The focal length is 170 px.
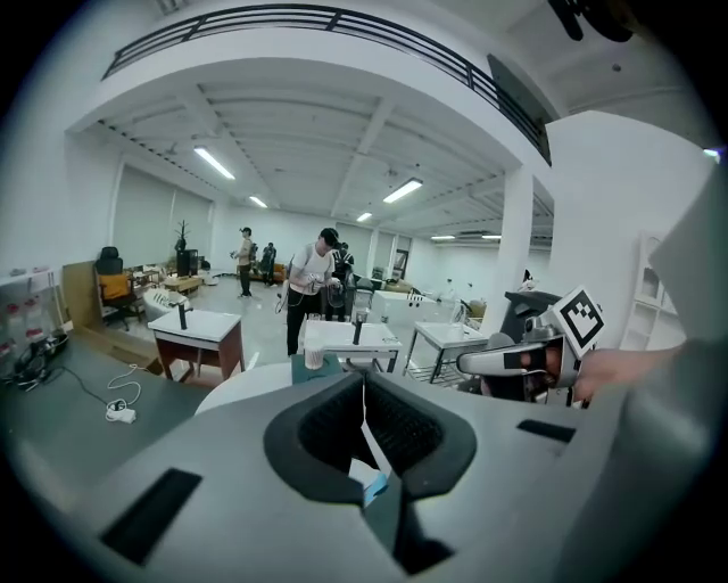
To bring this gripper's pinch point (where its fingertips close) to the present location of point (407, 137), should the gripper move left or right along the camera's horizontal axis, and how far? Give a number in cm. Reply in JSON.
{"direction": "right", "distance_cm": 57.4}

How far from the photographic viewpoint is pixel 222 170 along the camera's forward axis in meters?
2.148

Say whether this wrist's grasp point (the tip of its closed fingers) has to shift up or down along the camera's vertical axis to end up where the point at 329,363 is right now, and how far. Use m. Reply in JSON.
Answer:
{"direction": "down", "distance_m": 0.185}

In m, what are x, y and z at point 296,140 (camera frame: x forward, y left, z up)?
(1.997, 0.995, 2.202)

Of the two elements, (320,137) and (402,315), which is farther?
(402,315)

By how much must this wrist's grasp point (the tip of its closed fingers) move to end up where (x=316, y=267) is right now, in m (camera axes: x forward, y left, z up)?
(1.643, 0.493, 0.282)

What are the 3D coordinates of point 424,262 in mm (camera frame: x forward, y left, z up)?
(5843, -2159, 935)

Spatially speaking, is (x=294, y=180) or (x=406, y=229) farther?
(x=406, y=229)

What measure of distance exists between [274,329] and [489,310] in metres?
3.270

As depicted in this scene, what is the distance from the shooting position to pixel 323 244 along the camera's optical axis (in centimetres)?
165.2

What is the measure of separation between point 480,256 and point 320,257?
5.432 metres

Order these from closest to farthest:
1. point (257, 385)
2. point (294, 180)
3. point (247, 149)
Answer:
point (257, 385) → point (247, 149) → point (294, 180)

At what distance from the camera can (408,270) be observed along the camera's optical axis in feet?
18.789

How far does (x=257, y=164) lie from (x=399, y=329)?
485.7 centimetres

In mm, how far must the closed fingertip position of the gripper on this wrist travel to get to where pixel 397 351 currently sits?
1291

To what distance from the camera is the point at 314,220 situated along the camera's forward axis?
540.8 centimetres

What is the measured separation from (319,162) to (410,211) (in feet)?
9.841

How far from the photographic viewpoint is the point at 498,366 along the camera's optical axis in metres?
0.167

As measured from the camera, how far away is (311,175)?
10.917 ft

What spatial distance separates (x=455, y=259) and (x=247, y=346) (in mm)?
6367

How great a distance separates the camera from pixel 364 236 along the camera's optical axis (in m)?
5.570

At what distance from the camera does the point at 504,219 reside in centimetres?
160.1

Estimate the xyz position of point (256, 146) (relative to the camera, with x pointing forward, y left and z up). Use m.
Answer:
(2.093, 1.768, 2.363)

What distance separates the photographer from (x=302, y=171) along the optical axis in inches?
122.52

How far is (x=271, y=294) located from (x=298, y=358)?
4.802 metres

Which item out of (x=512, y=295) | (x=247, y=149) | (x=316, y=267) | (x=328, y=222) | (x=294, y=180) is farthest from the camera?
(x=328, y=222)

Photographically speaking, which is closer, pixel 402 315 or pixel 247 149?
pixel 247 149
